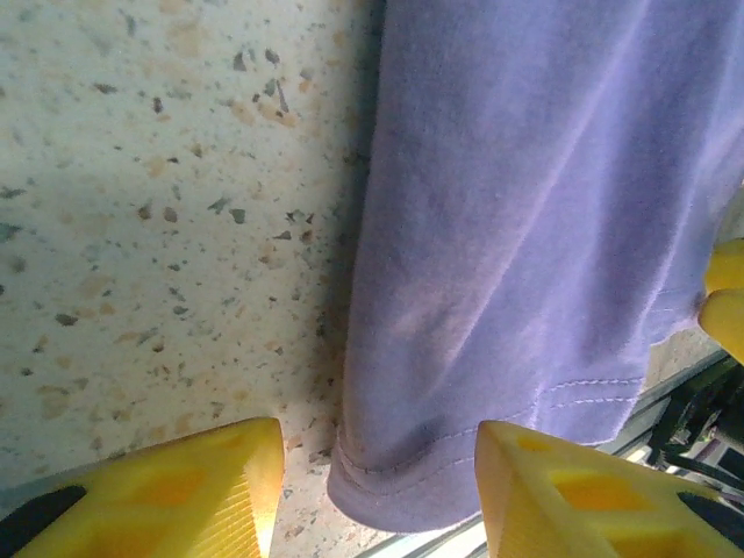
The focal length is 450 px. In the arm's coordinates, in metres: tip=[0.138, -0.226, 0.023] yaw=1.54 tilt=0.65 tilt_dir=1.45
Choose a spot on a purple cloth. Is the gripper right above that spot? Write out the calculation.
Purple cloth: at (559, 145)
Going straight down, the gripper lands at: (378, 444)
Gap right in the picture ≈ 0.026 m
Gap up in the picture ≈ 0.060 m
Picture right, in the arm's axes = (cos(yaw), sin(yaw)) = (cos(1.54), sin(1.54)) = (0.031, 1.000)
Picture up, in the arm's axes = (-sin(yaw), cos(yaw)) = (-1.000, 0.031)
Move = gap right × picture right + gap up × picture up = 0.026 × (0.031, 1.000) + 0.060 × (-1.000, 0.031) = (-0.059, 0.028) m
Target = tip + move = (0.138, -0.226) + (-0.059, 0.028) = (0.079, -0.198) m
Length of the move = √((-0.059)² + 0.028²) = 0.065 m
Lined up (within 0.02 m)? 0.065 ≥ 0.02, so no
